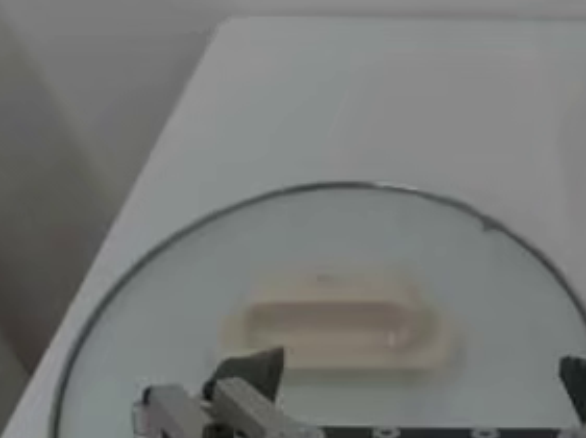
Q: Can you estimate how long the lid handle seen at (343,326) is? Answer in cm.
A: I'd say 11.1 cm.
Q: Could you estimate how far the lid handle seen at (343,326) is from the camera? Answer in cm.
A: The depth is 33.0 cm.
